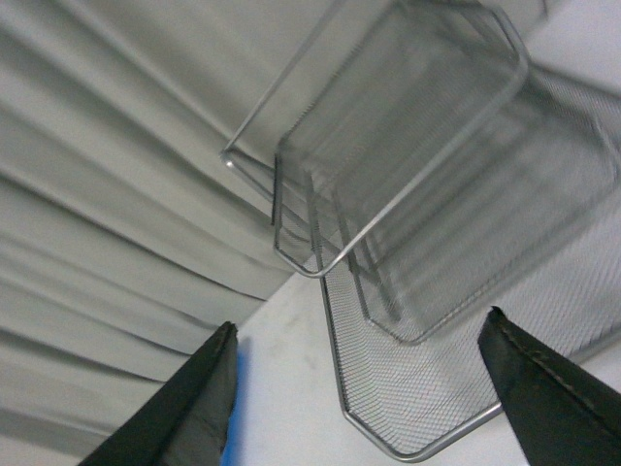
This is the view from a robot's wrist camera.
Q: What's the spatial distance between point x=112, y=106 and point x=301, y=330 in cm? Digits only.
A: 42.2
Q: In this picture, how far from the camera is point x=196, y=358 in cm? Digits only.
A: 8.2
Q: Which is the more faraway one, point x=301, y=74 or point x=525, y=218?
A: point x=301, y=74
Q: Find the distance between point x=112, y=106 and the camera. Give it in cm. Digits only.
A: 51.6
Q: how far away is point x=182, y=197 from point x=245, y=35
Give it in cm. Digits only.
A: 25.2
Q: what is distance of point x=301, y=330 to the camera
Give it in cm. Digits only.
A: 61.2
Q: Tell me whether point x=182, y=197 is closer to the camera than point x=245, y=35. Answer yes or no.
A: No.
